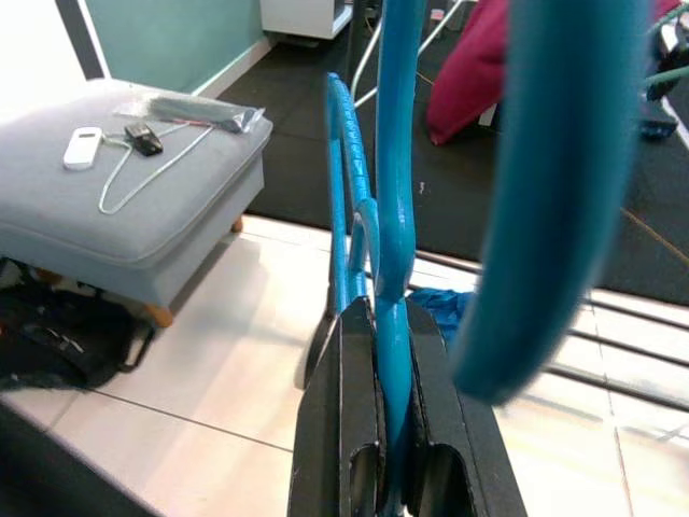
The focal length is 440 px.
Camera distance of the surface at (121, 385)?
93.6 cm
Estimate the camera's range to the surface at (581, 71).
5.0 cm
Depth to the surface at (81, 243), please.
77.2 cm
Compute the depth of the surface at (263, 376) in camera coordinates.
94.3 cm
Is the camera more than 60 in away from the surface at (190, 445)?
no
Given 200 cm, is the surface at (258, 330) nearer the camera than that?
yes
